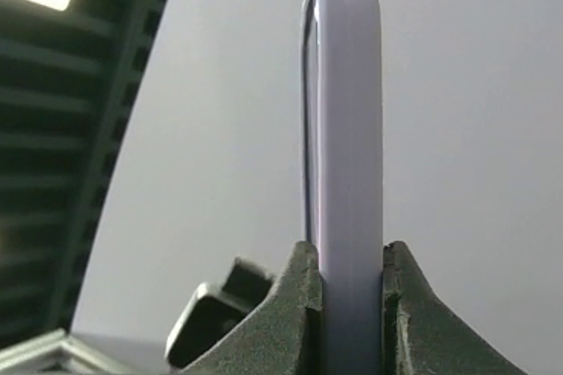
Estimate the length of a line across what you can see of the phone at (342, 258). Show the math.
Real size ≈ 1.0 cm
Endpoints: (320, 259), (382, 258)
Apparent size = √((382 − 320)² + (259 − 258)²) = 62 px
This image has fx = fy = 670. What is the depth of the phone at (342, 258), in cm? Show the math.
Depth = focal length × real size ÷ apparent size = 670 × 1.0 ÷ 62 = 10.8 cm
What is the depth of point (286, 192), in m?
0.864
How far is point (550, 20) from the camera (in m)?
0.743
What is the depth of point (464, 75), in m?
0.778
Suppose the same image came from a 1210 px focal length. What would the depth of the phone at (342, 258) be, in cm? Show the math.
Depth = focal length × real size ÷ apparent size = 1210 × 1.0 ÷ 62 = 19.5 cm
